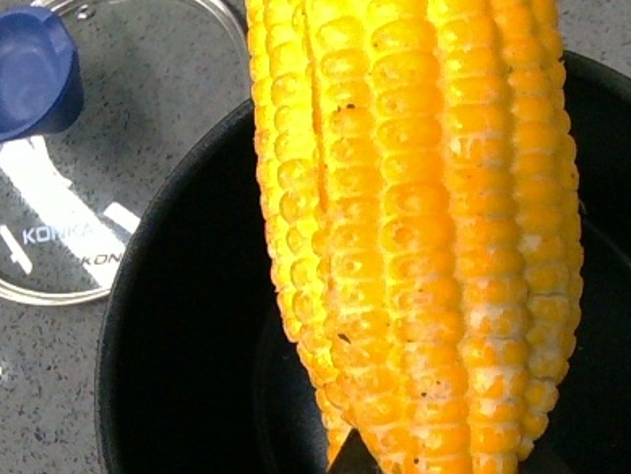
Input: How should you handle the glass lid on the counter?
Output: Lift it gently by its knob and keep it from knocking against anything hard, since glass can break.
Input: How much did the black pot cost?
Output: I can't tell what the pot cost from a photo.
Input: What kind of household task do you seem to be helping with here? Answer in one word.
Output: Cooking
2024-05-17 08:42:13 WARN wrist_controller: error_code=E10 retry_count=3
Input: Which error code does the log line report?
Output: Error code E10
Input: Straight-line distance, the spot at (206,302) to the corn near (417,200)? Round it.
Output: About 0.14 meters, straight-line.
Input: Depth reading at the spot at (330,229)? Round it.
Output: 0.08 meters from the camera.
